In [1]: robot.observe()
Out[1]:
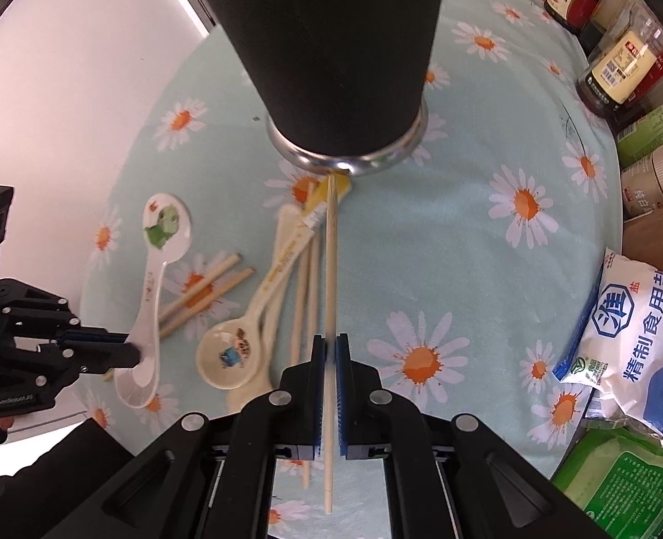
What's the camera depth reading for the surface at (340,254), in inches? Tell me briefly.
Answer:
About 6.8 inches from the camera.
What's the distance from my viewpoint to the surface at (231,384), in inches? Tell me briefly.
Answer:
Roughly 6.1 inches from the viewpoint.
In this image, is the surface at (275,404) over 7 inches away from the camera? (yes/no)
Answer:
No
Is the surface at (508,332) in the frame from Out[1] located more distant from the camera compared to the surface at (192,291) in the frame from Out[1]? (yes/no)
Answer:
No
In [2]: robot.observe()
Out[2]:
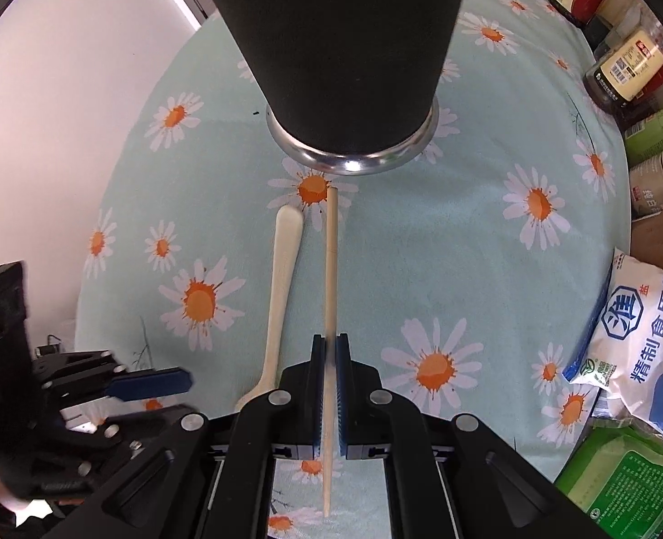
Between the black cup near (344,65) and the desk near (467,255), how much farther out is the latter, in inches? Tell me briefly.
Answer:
Close to 2.8 inches.
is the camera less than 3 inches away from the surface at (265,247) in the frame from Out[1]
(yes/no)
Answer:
No
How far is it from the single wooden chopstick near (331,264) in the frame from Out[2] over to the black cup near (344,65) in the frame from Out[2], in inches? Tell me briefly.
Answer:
Straight line: 3.6 inches.
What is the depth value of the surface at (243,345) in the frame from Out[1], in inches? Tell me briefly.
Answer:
About 6.7 inches from the camera.
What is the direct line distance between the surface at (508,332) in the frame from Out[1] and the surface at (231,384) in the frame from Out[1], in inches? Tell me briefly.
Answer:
7.2 inches or so.
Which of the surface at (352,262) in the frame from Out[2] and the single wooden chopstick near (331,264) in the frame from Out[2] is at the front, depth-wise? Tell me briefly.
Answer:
The closer one is the single wooden chopstick near (331,264) in the frame from Out[2].
